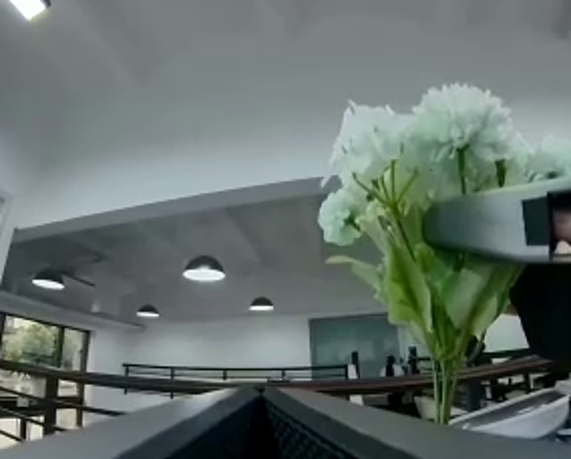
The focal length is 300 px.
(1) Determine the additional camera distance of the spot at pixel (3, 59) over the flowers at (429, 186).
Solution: 1.77 m
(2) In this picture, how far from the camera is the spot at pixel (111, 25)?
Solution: 2.16 m
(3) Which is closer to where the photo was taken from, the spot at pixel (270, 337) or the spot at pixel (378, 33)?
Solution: The spot at pixel (378, 33)
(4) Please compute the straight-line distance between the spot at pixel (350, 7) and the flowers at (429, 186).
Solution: 2.95 m
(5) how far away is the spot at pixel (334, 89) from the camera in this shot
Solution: 2.17 m
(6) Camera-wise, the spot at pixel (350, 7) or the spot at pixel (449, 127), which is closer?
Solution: The spot at pixel (449, 127)
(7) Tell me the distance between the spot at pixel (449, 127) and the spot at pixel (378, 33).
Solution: 2.85 m
